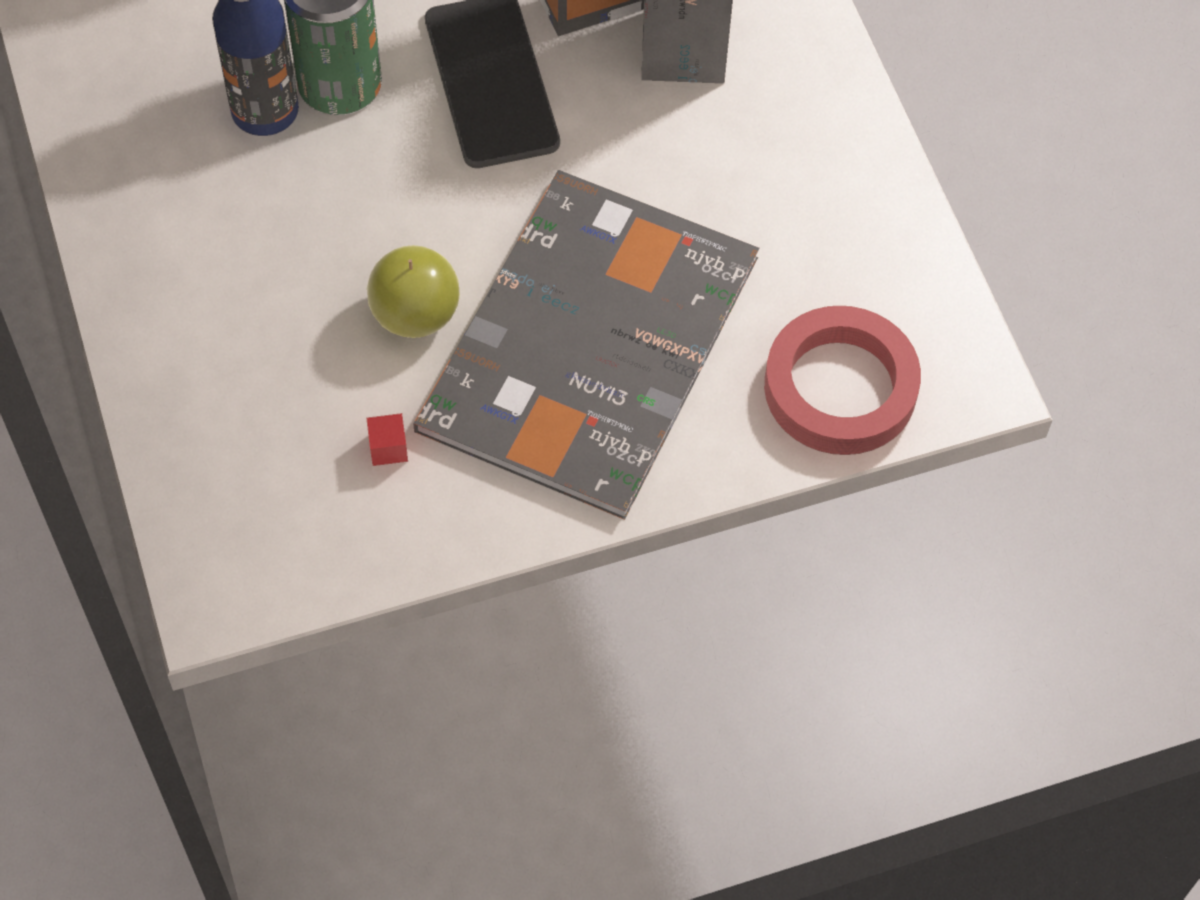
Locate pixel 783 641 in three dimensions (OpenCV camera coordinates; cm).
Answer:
(17.8, 18.6, 230.0)

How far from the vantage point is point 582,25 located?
1875 millimetres

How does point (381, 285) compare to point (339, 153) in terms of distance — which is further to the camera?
point (339, 153)

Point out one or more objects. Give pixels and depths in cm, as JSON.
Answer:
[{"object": "block", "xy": [387, 439], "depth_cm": 167.1}, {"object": "book", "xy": [588, 343], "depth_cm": 172.5}]

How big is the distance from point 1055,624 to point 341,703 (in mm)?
697

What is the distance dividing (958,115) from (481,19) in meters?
0.88

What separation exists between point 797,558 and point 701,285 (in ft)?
2.12

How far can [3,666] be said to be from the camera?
7.461ft

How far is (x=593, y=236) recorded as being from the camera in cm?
177.0

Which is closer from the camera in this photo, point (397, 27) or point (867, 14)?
point (397, 27)

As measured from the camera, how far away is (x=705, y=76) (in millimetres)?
1848

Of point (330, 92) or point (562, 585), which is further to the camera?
point (562, 585)

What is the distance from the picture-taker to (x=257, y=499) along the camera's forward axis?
1.68 m

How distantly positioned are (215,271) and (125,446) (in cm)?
15.8

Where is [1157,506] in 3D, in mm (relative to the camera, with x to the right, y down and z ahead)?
(559, 57, 2377)

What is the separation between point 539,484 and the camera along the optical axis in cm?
168.5

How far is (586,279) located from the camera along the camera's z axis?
5.747 feet

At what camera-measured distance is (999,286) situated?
2.50 meters
